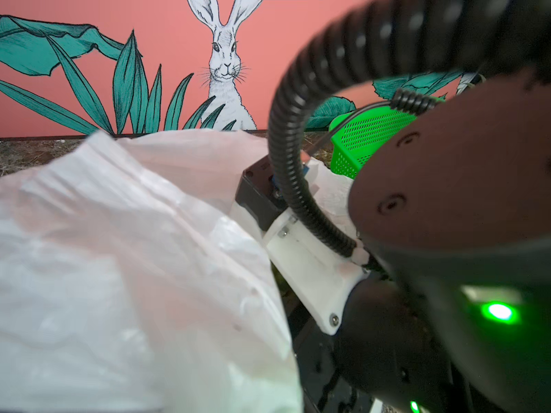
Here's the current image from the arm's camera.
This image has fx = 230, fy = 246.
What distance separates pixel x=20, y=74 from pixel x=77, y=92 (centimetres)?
Roughly 8.3 cm.
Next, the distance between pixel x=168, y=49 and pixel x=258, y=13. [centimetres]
Roughly 18.0 cm.
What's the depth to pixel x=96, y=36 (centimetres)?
Roughly 37.0 cm.
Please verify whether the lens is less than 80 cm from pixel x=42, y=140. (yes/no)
Yes.
